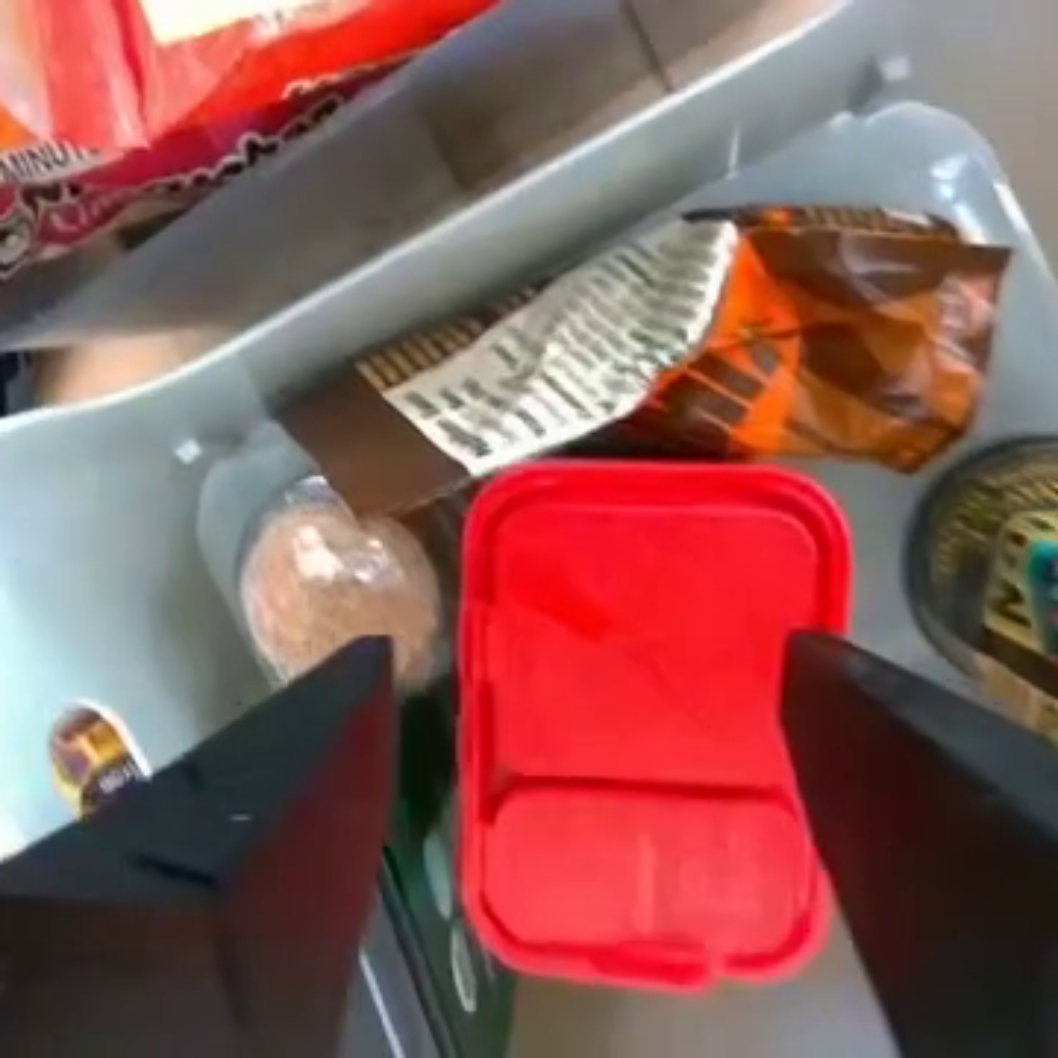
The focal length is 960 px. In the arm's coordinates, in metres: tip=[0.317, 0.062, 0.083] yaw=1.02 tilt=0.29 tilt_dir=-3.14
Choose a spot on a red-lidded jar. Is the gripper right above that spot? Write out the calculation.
Red-lidded jar: pixel (642, 709)
Going straight down, the gripper lands at: (610, 666)
Offset right in the picture ≈ 0.004 m
Offset up in the picture ≈ -0.006 m
Picture right, in the arm's axes = (cos(yaw), sin(yaw)) = (cos(1.02), sin(1.02)) = (0.523, 0.852)
Picture up, in the arm's axes = (-sin(yaw), cos(yaw)) = (-0.852, 0.523)
Move = offset right * picture right + offset up * picture up = 0.004 * (0.523, 0.852) + (-0.006) * (-0.852, 0.523) = (0.007, 0.000) m
Goal = tip + move = (0.317, 0.062) + (0.007, 0.000) = (0.324, 0.062) m
Length of the move = sqrt(0.007^2 + 0.000^2) = 0.007 m
Lined up (within 0.02 m)? 0.007 < 0.02, so yes
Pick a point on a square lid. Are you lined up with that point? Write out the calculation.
Square lid: pixel (759, 677)
Going straight down, the gripper lands at: (610, 666)
Offset right in the picture ≈ 0.017 m
Offset up in the picture ≈ -0.001 m
Picture right, in the arm's axes = (cos(yaw), sin(yaw)) = (cos(1.02), sin(1.02)) = (0.523, 0.852)
Picture up, in the arm's axes = (-sin(yaw), cos(yaw)) = (-0.852, 0.523)
Move = offset right * picture right + offset up * picture up = 0.017 * (0.523, 0.852) + (-0.001) * (-0.852, 0.523) = (0.010, 0.014) m
Goal = tip + move = (0.317, 0.062) + (0.010, 0.014) = (0.327, 0.076) m
Length of the move = sqrt(0.010^2 + 0.014^2) = 0.017 m
Lined up (within 0.02 m)? 0.017 < 0.02, so yes
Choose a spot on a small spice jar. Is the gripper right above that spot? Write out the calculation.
Small spice jar: pixel (318, 589)
Going straight down, the gripper lands at: (610, 666)
Offset right in the picture ≈ -0.045 m
Offset up in the picture ≈ 0.004 m
Picture right, in the arm's axes = (cos(yaw), sin(yaw)) = (cos(1.02), sin(1.02)) = (0.523, 0.852)
Picture up, in the arm's axes = (-sin(yaw), cos(yaw)) = (-0.852, 0.523)
Move = offset right * picture right + offset up * picture up = -0.045 * (0.523, 0.852) + 0.004 * (-0.852, 0.523) = (-0.027, -0.036) m
Goal = tip + move = (0.317, 0.062) + (-0.027, -0.036) = (0.290, 0.026) m
Length of the move = sqrt((-0.027)^2 + (-0.036)^2) = 0.045 m
Lined up (within 0.02 m)? 0.045 >= 0.02, so no
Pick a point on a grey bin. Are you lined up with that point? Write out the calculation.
Grey bin: pixel (24, 562)
Going straight down, the gripper lands at: (610, 666)
Offset right in the picture ≈ -0.092 m
Offset up in the picture ≈ 0.007 m
Picture right, in the arm's axes = (cos(yaw), sin(yaw)) = (cos(1.02), sin(1.02)) = (0.523, 0.852)
Picture up, in the arm's axes = (-sin(yaw), cos(yaw)) = (-0.852, 0.523)
Move = offset right * picture right + offset up * picture up = -0.092 * (0.523, 0.852) + 0.007 * (-0.852, 0.523) = (-0.054, -0.075) m
Goal = tip + move = (0.317, 0.062) + (-0.054, -0.075) = (0.263, -0.013) m
Length of the move = sqrt((-0.054)^2 + (-0.075)^2) = 0.092 m
Lined up (within 0.02 m)? 0.092 >= 0.02, so no
